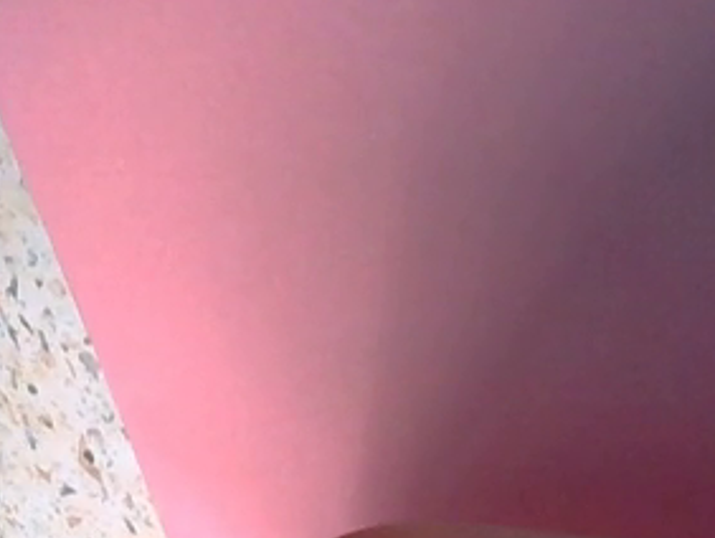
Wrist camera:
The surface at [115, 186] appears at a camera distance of 10.3 cm.
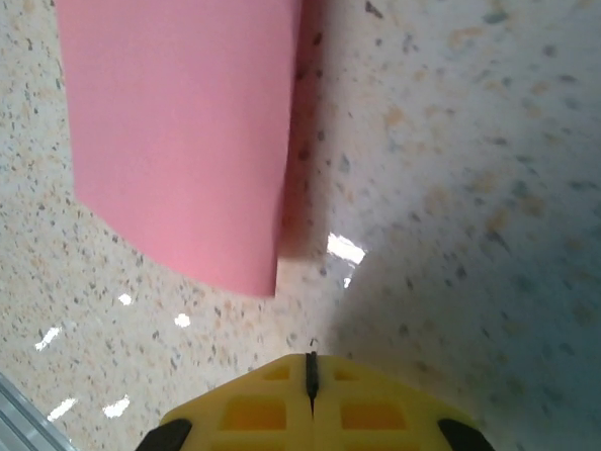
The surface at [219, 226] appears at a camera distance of 10.2 cm.
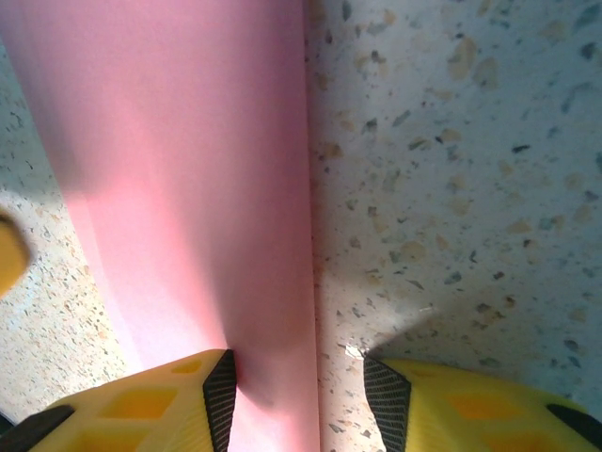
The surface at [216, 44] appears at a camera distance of 6.5 cm.
